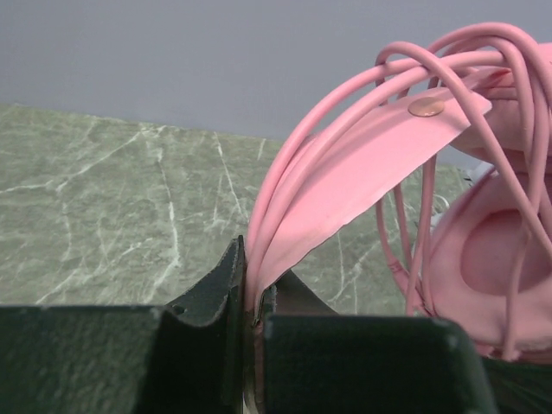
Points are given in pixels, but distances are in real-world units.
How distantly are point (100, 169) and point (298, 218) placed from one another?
0.46 meters

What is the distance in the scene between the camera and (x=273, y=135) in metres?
0.64

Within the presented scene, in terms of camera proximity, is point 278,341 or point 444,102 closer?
point 278,341

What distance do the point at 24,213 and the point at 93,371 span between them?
1.536 ft

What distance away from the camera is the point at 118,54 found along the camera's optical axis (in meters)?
0.47

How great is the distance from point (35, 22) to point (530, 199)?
55.1 cm

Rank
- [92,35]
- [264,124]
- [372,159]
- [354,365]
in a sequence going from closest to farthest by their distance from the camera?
[354,365], [372,159], [92,35], [264,124]

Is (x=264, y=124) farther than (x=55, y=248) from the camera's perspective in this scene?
Yes

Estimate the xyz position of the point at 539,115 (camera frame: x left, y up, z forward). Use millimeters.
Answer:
(-87, 30, 111)

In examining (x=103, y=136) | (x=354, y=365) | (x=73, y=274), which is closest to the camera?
(x=354, y=365)

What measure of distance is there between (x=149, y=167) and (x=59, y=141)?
0.427ft

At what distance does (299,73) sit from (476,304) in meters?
0.46

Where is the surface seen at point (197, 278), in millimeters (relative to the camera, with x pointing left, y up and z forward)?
(98, -89, 421)

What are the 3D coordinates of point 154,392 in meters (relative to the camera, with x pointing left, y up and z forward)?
(0.012, -0.019, 0.034)

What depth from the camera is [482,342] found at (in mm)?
170

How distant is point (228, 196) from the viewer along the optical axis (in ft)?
1.71

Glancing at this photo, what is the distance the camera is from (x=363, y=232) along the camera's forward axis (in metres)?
0.56

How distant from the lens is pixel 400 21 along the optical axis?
1.649 ft

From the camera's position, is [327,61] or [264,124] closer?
[327,61]

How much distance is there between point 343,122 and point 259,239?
0.04m

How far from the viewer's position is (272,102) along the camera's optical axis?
1.903 feet

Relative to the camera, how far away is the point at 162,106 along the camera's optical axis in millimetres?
550

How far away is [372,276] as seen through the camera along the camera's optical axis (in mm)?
510
